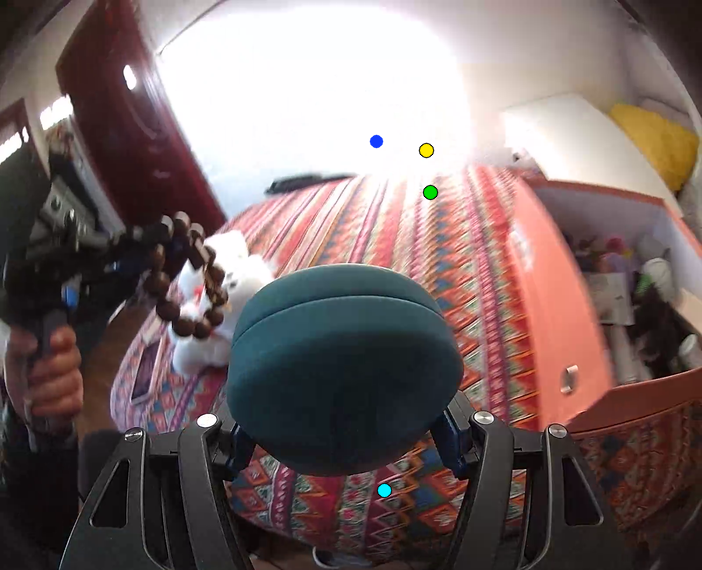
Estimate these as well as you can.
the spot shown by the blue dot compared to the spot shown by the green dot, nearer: the spot shown by the green dot
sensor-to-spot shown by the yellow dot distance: 71 centimetres
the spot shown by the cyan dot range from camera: 20 centimetres
